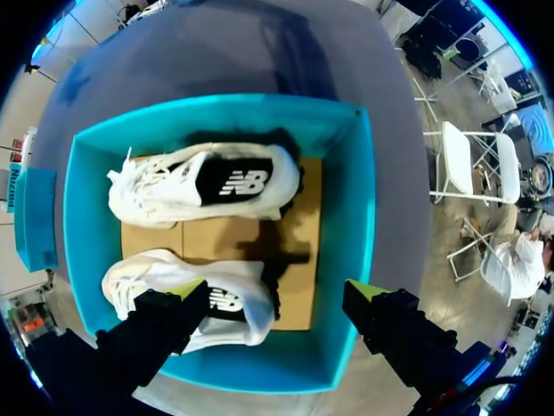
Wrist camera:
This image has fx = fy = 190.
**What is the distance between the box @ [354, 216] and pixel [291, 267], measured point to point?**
Approximately 14.3 cm.

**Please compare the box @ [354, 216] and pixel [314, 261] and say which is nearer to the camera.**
The box @ [354, 216] is closest.

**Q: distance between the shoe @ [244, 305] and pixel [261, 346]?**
It's about 11.8 cm.

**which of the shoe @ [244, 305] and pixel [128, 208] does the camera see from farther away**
Pixel [128, 208], it's more distant.

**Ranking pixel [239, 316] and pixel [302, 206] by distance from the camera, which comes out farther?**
It would be pixel [302, 206].

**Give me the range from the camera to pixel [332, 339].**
I'd estimate 16.8 cm.

